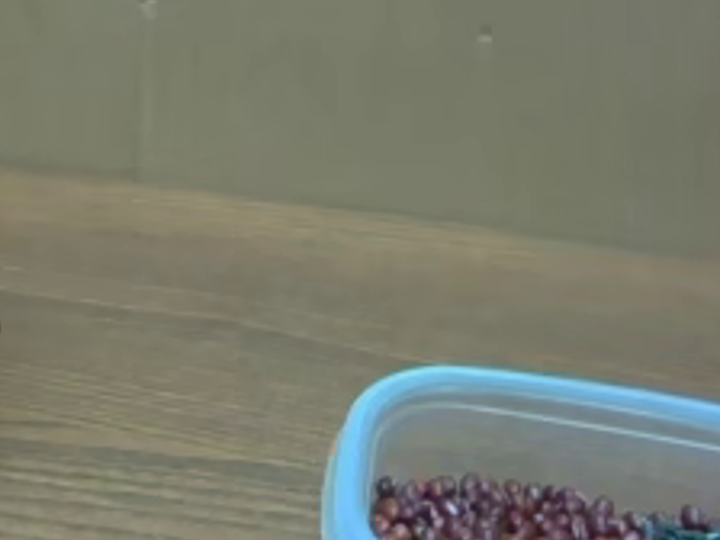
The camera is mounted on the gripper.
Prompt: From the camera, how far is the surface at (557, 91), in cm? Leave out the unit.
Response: 59.8

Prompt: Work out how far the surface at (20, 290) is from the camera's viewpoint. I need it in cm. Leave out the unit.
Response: 50.0

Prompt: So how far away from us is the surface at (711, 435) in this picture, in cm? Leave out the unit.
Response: 35.2

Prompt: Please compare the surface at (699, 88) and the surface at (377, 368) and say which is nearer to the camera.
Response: surface at (377, 368)

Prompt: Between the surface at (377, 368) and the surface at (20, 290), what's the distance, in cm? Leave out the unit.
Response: 17.7

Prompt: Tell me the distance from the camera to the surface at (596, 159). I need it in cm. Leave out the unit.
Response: 61.3

